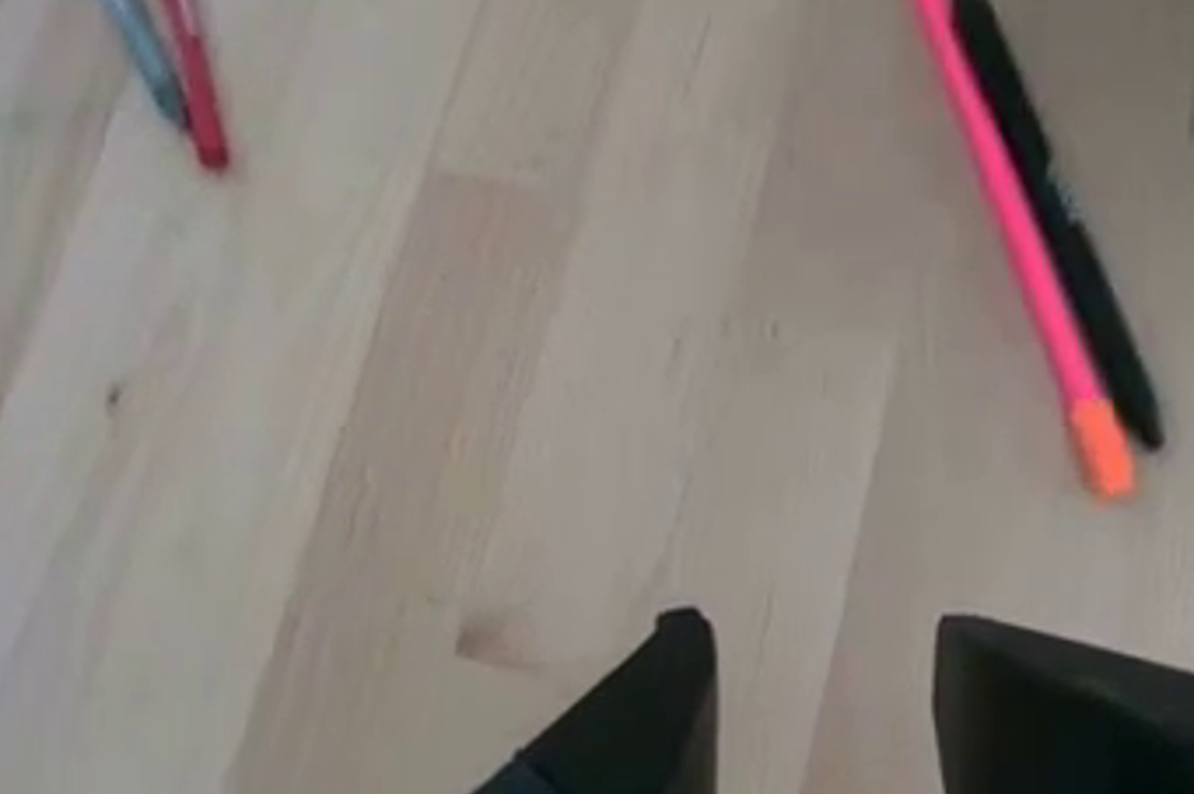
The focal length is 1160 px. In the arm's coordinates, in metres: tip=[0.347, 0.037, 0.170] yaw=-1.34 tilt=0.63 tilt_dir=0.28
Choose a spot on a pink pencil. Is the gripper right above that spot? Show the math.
Pink pencil: pixel (1097, 438)
Spot straight below the gripper: (789, 762)
Offset right in the picture ~ 0.080 m
Offset up in the picture ~ 0.082 m
Picture right, in the arm's axes = (cos(yaw), sin(yaw)) = (cos(-1.34), sin(-1.34)) = (0.229, -0.973)
Picture up, in the arm's axes = (-sin(yaw), cos(yaw)) = (0.973, 0.229)
Move = offset right * picture right + offset up * picture up = 0.080 * (0.229, -0.973) + 0.082 * (0.973, 0.229) = (0.098, -0.059) m
Target = tip + move = (0.347, 0.037) + (0.098, -0.059) = (0.445, -0.022) m
Distance to move = sqrt(0.098**2 + (-0.059)**2) = 0.114 m
Lined up (within 0.02 m)? 0.114 >= 0.02, so no
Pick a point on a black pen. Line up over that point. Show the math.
Black pen: pixel (989, 57)
Spot straight below the gripper: (789, 762)
Offset right in the picture ~ 0.057 m
Offset up in the picture ~ 0.192 m
Picture right, in the arm's axes = (cos(yaw), sin(yaw)) = (cos(-1.34), sin(-1.34)) = (0.229, -0.973)
Picture up, in the arm's axes = (-sin(yaw), cos(yaw)) = (0.973, 0.229)
Move = offset right * picture right + offset up * picture up = 0.057 * (0.229, -0.973) + 0.192 * (0.973, 0.229) = (0.200, -0.011) m
Target = tip + move = (0.347, 0.037) + (0.200, -0.011) = (0.547, 0.026) m
Distance to move = sqrt(0.200**2 + (-0.011)**2) = 0.200 m
Already lined up (within 0.02 m)? 0.200 >= 0.02, so no
